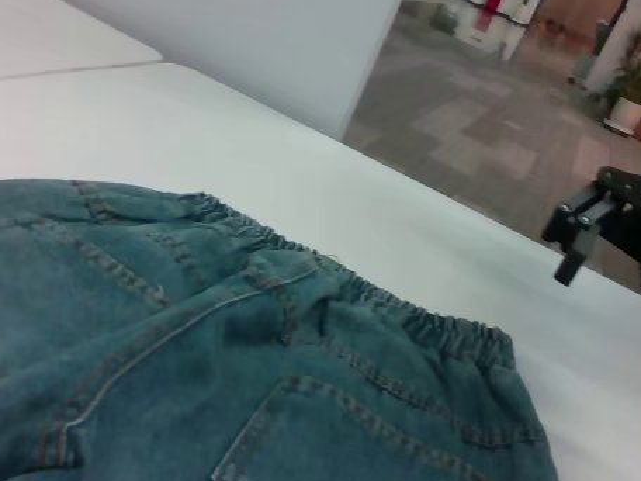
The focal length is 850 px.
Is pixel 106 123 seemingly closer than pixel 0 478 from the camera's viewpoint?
No

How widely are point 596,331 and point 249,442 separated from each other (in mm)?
430

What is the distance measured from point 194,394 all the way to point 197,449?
0.027 metres

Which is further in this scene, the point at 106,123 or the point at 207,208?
the point at 106,123

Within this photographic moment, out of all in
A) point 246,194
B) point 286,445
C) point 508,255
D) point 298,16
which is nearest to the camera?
point 286,445

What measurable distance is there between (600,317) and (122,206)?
1.413 ft

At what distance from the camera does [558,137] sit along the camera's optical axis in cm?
518.7

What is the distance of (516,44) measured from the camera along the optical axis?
6137mm

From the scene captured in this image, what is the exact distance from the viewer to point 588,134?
5572 mm

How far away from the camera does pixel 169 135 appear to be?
70.5 cm

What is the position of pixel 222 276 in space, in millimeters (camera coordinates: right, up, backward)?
(-50, -18, -434)

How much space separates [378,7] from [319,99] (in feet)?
0.372

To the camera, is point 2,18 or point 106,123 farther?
point 2,18

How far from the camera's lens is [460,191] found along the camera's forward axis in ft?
11.036

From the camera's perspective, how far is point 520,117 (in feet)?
17.115

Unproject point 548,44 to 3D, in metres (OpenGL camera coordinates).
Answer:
(1.633, 1.406, -6.209)

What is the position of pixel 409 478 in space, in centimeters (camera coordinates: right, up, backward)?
(3.6, -9.7, -35.0)

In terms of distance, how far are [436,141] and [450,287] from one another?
3377 mm

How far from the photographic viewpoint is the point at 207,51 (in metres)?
0.952

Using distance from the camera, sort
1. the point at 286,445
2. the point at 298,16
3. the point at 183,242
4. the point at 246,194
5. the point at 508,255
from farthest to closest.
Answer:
the point at 298,16 > the point at 508,255 > the point at 246,194 > the point at 183,242 > the point at 286,445

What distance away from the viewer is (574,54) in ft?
20.291

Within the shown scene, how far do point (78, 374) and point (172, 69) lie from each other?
0.633 m

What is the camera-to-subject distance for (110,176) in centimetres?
58.1
